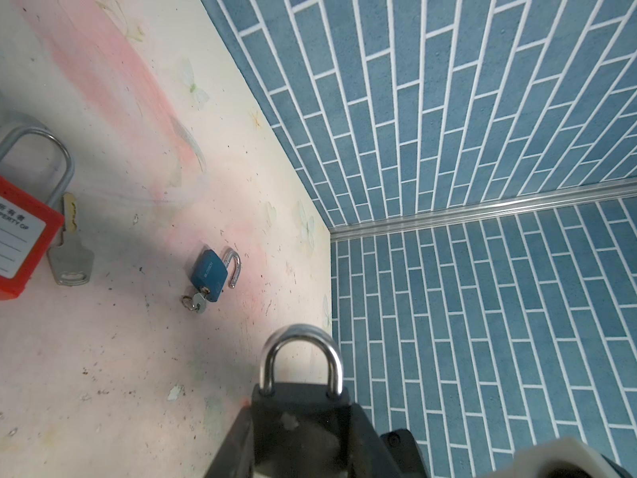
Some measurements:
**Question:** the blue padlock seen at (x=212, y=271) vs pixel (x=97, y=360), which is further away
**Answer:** blue padlock seen at (x=212, y=271)

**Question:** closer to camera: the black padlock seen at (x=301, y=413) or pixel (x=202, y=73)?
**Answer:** black padlock seen at (x=301, y=413)

